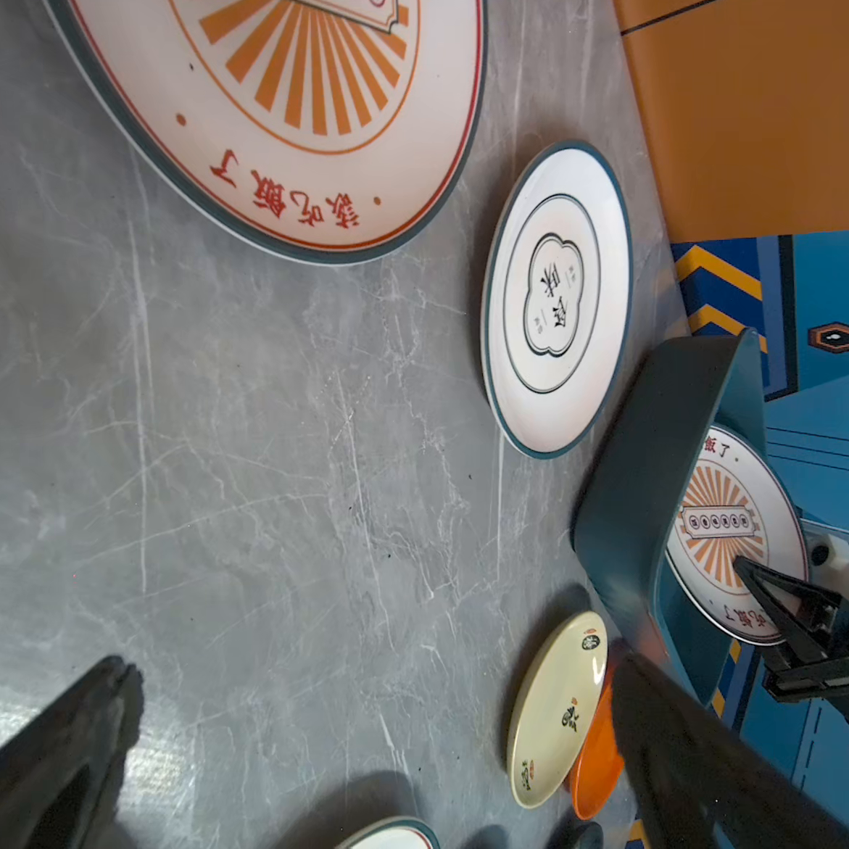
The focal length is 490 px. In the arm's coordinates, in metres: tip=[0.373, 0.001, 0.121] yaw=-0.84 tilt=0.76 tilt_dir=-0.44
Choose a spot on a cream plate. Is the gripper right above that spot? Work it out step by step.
Cream plate: pixel (557, 699)
Where the gripper would land: (164, 510)
Error right in the picture ≈ 0.319 m
Error up in the picture ≈ -0.254 m
Picture right, in the arm's axes = (cos(yaw), sin(yaw)) = (cos(-0.84), sin(-0.84)) = (0.667, -0.745)
Picture up, in the arm's axes = (-sin(yaw), cos(yaw)) = (0.745, 0.667)
Move = error right * picture right + error up * picture up = 0.319 * (0.667, -0.745) + (-0.254) * (0.745, 0.667) = (0.024, -0.407) m
Goal = tip + move = (0.373, 0.001) + (0.024, -0.407) = (0.397, -0.406) m
Distance to move = sqrt(0.024^2 + (-0.407)^2) = 0.408 m
Lined up (within 0.02 m)? 0.408 >= 0.02, so no
